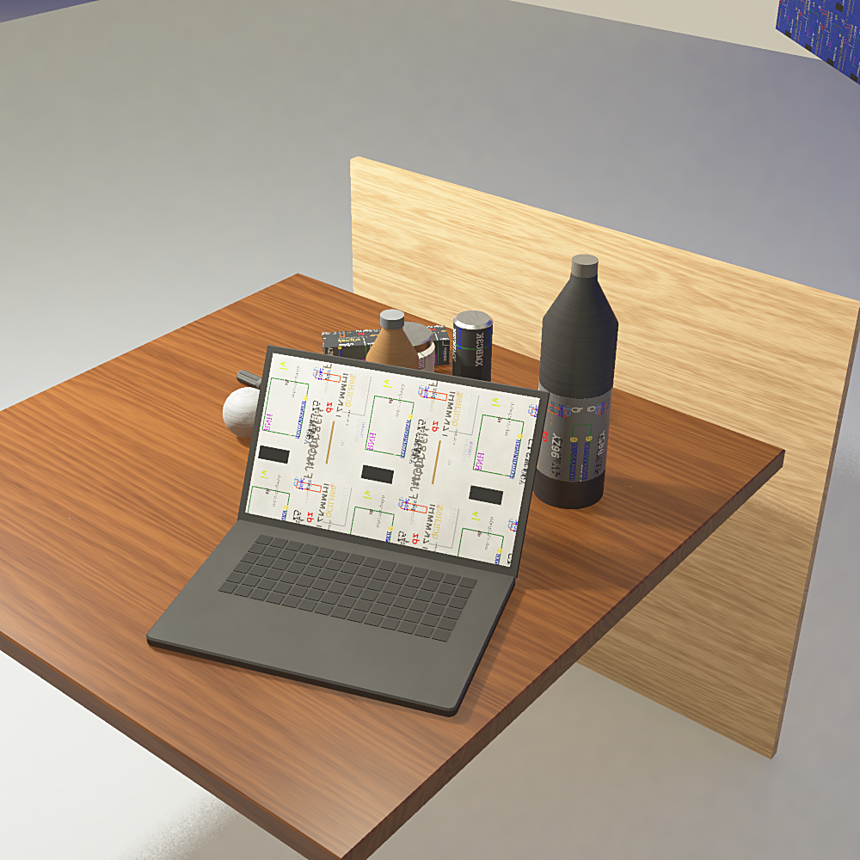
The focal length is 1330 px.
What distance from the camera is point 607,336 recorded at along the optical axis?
1506 mm

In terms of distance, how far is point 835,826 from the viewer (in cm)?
206.0

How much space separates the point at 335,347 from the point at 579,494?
0.467 meters

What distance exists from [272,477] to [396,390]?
182 millimetres

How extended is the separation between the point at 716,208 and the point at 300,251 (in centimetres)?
136.1

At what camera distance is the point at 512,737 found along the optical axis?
221.9cm

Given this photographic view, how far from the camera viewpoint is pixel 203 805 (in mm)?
2085

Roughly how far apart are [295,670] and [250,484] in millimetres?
296

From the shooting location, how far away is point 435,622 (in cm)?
141.0

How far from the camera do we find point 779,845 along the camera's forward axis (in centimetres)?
202.5

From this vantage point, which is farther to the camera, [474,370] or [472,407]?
[474,370]

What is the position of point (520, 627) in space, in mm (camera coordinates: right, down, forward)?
(97, 212, 1424)

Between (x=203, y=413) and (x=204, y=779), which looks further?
(x=203, y=413)

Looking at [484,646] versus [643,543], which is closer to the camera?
[484,646]

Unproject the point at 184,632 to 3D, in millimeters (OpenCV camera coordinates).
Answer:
(-258, 213, 1393)

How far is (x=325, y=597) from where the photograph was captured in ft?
4.739

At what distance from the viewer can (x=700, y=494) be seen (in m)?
1.646
